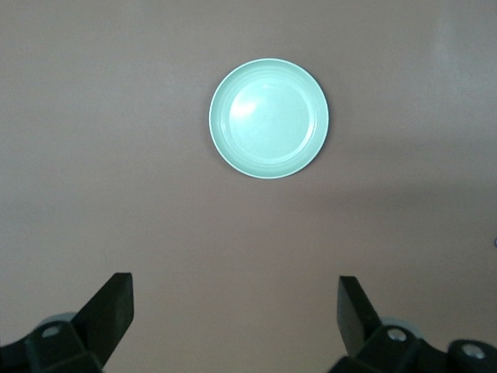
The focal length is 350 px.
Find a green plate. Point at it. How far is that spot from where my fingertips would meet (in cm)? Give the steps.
Where the fingertips would meet: pixel (236, 293), depth ~ 16.4 cm
Green plate: pixel (268, 119), depth ~ 60.0 cm
Forward = object depth - fingertip depth = 60.0 - 16.4 = 43.6 cm
Right of the fingertips ~ 2.8 cm
Down from the fingertips ~ -13.5 cm
Straight-line distance = sqrt(forward**2 + right**2 + down**2) = sqrt(43.6**2 + 2.8**2 + (-13.5)**2) = 45.7 cm
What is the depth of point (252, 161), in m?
0.607
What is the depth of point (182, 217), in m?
0.634
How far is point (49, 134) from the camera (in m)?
0.630
